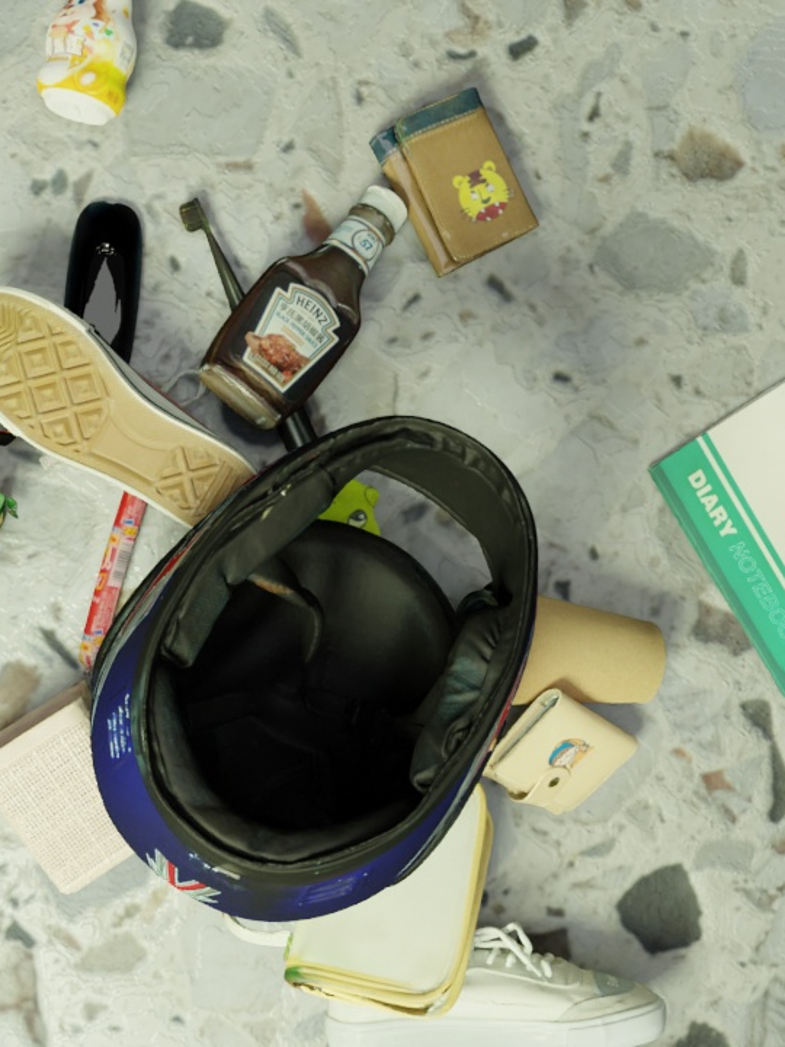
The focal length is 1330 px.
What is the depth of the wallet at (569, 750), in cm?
95.5
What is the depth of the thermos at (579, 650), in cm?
96.1
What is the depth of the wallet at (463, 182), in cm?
98.2
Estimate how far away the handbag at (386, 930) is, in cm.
93.1
